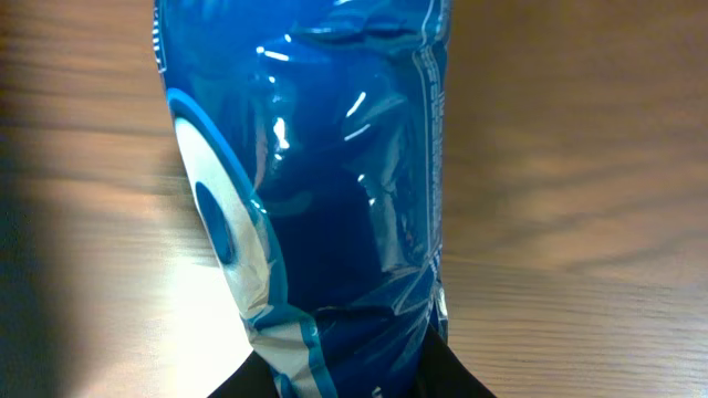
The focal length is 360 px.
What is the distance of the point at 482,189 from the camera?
16.4 cm

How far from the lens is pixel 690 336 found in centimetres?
17.3

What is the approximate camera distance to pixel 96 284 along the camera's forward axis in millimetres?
197

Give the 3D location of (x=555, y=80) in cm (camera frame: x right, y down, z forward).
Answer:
(8.6, -4.9, 14.9)

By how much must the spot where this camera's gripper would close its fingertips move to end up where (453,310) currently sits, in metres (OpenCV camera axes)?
(0.052, 0.022, 0.087)

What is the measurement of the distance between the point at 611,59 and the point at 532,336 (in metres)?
0.13

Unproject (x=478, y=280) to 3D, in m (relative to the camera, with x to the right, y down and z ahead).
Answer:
(0.063, 0.041, 0.175)

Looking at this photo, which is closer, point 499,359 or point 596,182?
point 596,182

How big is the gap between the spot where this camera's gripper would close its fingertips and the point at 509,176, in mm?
107

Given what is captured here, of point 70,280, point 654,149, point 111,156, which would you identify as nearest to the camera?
point 654,149

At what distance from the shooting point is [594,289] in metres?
0.17

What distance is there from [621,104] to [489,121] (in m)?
0.05

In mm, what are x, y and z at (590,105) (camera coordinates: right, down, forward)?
(101, -39, 150)

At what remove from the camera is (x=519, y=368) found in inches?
7.33

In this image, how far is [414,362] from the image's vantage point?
0.06 m

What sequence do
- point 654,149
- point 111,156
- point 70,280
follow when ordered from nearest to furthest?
point 654,149 → point 111,156 → point 70,280

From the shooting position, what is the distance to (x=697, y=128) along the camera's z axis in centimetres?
14.8

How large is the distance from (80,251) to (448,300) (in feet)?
0.65

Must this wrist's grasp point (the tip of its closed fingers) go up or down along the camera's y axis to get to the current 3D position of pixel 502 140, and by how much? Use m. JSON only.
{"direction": "up", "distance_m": 0.059}

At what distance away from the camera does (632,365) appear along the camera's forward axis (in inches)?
7.08

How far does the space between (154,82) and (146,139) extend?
0.03 m

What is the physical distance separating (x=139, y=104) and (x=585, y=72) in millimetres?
198

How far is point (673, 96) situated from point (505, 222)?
83 mm

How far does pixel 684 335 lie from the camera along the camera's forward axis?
0.567 feet

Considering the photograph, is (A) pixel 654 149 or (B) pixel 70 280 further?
(B) pixel 70 280

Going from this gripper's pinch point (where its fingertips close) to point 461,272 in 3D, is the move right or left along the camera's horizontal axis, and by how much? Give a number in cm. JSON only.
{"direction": "right", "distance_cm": 5.5}

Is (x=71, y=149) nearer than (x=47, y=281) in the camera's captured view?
Yes
